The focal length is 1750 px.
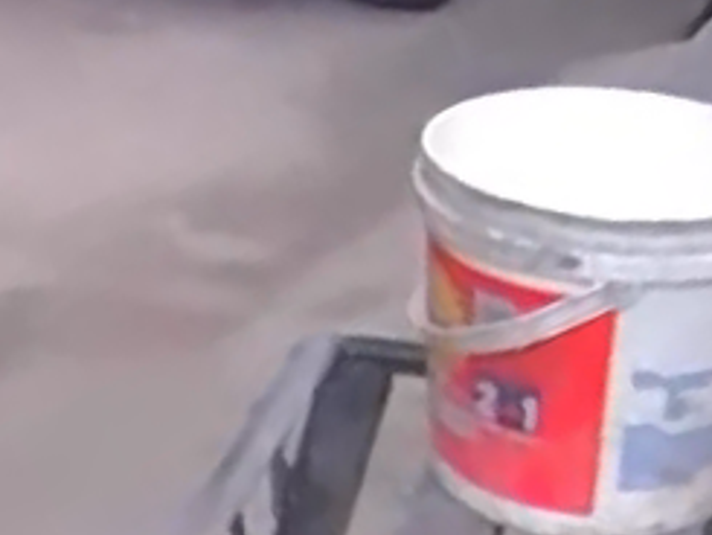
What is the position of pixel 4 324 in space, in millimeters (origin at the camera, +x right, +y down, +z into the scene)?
(-420, 69, 2104)

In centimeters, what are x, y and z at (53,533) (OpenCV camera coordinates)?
(-28.9, 25.4, 166.3)

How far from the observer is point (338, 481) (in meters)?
1.094

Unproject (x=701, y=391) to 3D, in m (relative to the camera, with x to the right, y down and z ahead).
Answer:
(0.169, 0.060, 0.848)

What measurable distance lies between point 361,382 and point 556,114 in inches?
9.47

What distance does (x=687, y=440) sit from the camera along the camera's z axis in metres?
0.860

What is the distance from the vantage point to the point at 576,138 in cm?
93.2

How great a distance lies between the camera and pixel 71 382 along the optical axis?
1.950m

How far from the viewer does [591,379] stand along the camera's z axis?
848 mm

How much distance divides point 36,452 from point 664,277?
3.653 feet

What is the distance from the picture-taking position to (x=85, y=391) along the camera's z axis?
75.85 inches

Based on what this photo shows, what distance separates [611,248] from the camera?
814mm

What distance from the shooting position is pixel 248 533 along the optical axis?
3.467 ft

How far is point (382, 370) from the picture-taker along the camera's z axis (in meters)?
1.071
